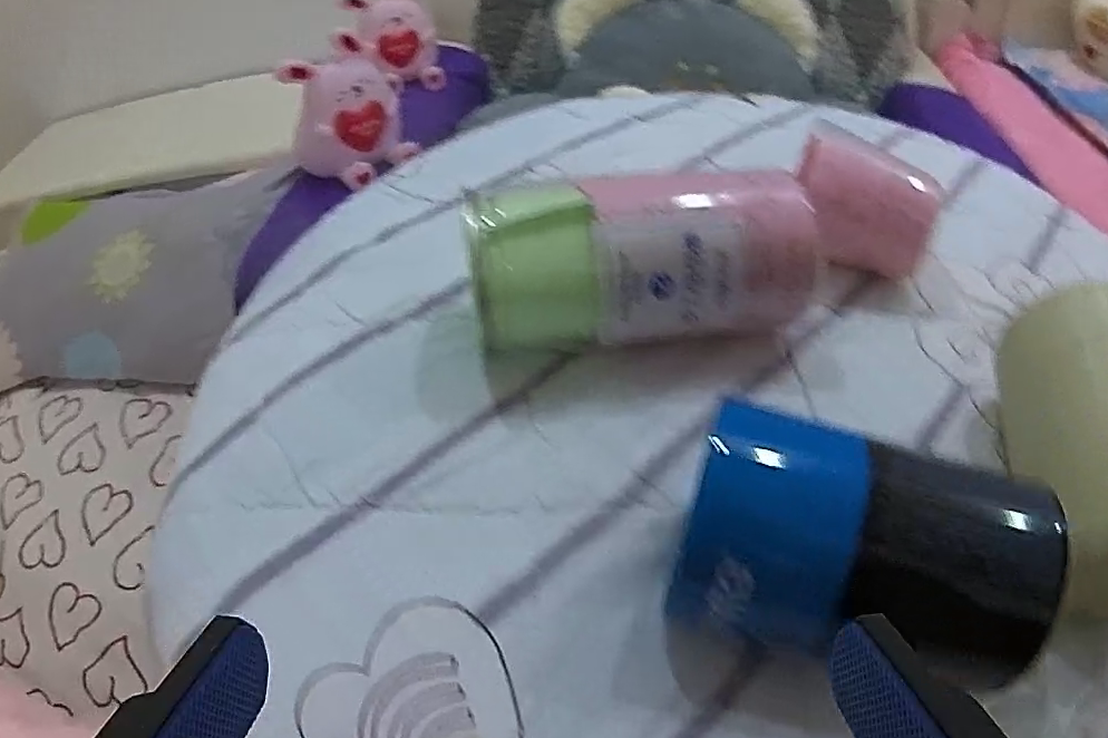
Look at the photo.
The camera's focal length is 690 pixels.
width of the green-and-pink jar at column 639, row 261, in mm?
I'd put it at 61 millimeters.
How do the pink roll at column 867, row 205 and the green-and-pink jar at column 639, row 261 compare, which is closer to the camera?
The green-and-pink jar sits closer.
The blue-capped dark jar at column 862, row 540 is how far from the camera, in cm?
That's 14.9 centimeters.
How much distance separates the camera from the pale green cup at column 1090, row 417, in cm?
17.0 centimeters from the camera.
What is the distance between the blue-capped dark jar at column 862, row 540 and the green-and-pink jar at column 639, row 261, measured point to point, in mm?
About 124 millimeters apart.
